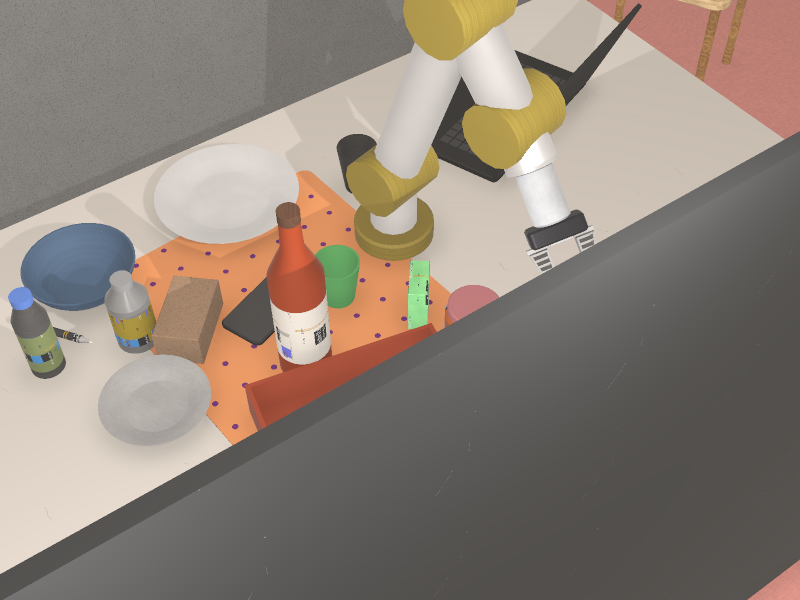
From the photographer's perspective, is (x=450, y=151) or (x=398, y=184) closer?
(x=398, y=184)

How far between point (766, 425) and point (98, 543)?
3.607ft

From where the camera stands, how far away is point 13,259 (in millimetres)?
1714

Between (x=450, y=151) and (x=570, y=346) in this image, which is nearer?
(x=570, y=346)

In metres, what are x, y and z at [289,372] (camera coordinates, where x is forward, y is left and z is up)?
(1.483, 0.150, -0.098)

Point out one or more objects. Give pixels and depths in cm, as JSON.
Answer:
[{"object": "bottle", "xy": [297, 295], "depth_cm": 140.8}]

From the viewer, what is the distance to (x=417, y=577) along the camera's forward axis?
118.6 centimetres

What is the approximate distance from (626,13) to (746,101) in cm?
57.0

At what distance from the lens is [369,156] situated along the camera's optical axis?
1593mm

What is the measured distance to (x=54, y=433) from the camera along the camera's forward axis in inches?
58.95

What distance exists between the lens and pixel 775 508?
1955 mm

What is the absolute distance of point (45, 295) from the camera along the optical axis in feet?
5.375

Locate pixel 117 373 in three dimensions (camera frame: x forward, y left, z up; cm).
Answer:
(153.5, 39.7, -10.3)

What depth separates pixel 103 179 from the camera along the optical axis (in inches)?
76.45

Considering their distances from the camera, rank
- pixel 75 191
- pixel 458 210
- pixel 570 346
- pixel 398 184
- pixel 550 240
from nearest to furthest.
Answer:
pixel 570 346
pixel 550 240
pixel 398 184
pixel 458 210
pixel 75 191

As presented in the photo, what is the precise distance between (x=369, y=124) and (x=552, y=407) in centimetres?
93.2

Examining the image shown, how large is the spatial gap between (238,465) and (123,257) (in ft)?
2.996

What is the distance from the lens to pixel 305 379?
1.504m
